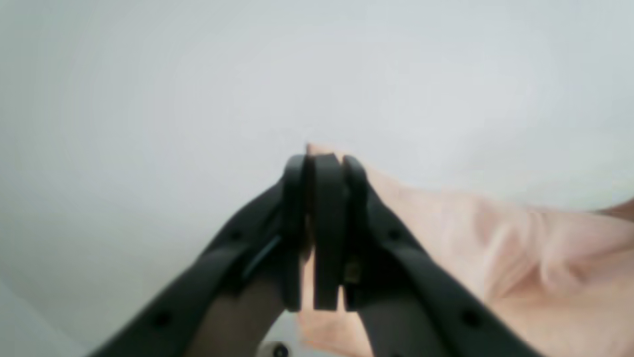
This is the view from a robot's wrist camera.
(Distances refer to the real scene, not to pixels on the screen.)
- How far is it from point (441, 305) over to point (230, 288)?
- 4.1 centimeters
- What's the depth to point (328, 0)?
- 54.7 centimeters
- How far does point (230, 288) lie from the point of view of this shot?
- 7.3 centimeters
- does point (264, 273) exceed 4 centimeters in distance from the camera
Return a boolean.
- True
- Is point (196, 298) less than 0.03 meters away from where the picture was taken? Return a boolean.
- False
